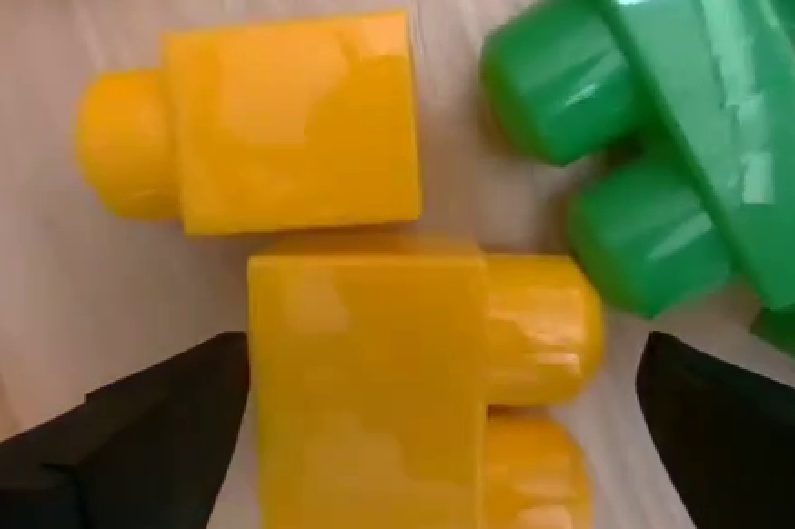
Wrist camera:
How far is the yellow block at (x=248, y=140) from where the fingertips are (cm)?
My estimate: 5.2 centimeters.
